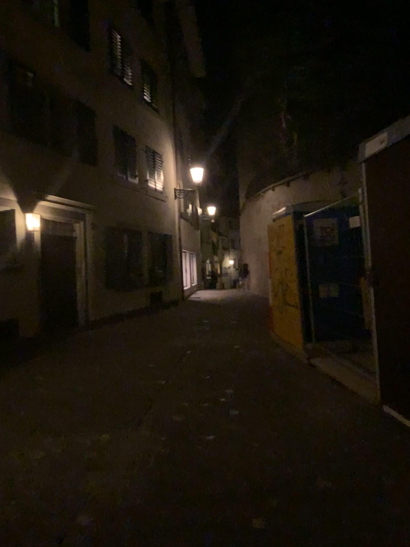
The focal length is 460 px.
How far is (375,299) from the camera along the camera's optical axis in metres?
4.06

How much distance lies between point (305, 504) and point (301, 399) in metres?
2.13

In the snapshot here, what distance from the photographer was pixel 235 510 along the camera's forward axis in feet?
9.14

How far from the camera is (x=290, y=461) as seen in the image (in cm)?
337

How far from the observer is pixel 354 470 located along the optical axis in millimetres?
3170

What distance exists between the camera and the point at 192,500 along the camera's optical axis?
9.68ft

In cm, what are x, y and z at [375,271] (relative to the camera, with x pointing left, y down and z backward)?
(-151, 3, -402)

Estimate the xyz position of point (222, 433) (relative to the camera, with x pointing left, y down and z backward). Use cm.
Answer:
(-16, 146, -402)

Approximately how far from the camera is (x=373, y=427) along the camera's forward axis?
3912 millimetres

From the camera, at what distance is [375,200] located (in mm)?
3873

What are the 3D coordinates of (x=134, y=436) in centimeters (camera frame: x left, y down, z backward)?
(62, 150, -408)

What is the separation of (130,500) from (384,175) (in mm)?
3141

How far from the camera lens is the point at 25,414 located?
462cm

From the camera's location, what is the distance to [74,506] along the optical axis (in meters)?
2.98
